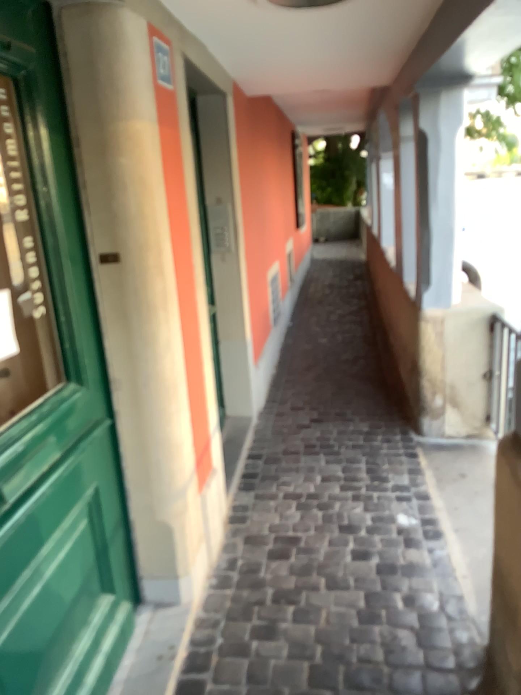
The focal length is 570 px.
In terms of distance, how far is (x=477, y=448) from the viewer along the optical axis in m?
3.16

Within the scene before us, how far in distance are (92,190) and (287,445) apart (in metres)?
2.06

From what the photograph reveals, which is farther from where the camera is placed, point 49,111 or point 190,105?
point 190,105

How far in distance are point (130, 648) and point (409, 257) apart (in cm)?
237

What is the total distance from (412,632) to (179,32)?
2283mm

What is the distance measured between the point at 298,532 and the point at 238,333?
1.37 meters

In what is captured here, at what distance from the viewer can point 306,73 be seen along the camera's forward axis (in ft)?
10.3

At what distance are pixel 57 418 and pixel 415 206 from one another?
7.58 ft

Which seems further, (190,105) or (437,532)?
(190,105)

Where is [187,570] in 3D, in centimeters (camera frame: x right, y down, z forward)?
(-27, 81, 205)

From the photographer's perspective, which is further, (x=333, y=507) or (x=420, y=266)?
(x=420, y=266)

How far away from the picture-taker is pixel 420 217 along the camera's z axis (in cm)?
304

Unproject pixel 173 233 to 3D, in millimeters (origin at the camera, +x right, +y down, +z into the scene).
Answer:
(-308, -392, 1983)

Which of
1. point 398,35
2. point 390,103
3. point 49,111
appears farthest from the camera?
point 390,103

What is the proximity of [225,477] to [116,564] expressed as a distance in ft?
3.78

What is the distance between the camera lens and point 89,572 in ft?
5.37

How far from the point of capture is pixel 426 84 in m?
2.82

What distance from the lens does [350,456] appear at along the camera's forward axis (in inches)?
123

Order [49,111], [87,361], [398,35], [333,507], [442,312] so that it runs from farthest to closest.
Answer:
[442,312], [333,507], [398,35], [87,361], [49,111]

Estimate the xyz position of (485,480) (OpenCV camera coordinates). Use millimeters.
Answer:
(1114, 671, 2814)

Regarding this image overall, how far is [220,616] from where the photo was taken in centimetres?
200

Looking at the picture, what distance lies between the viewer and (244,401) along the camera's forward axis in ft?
12.1

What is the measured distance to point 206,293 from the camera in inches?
95.2
